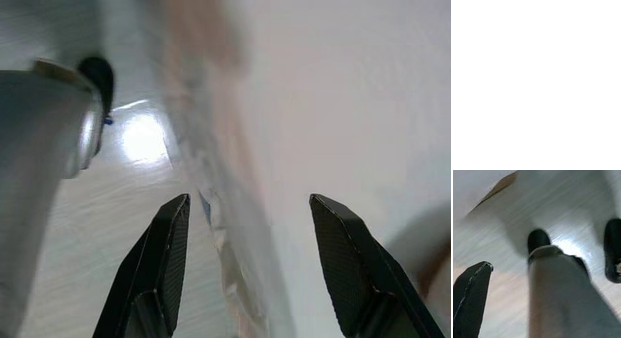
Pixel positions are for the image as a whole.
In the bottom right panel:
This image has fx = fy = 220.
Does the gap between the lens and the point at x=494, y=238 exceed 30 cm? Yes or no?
Yes.

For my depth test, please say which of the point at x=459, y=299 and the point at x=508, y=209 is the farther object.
The point at x=508, y=209.

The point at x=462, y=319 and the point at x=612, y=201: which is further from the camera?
The point at x=612, y=201 is farther.

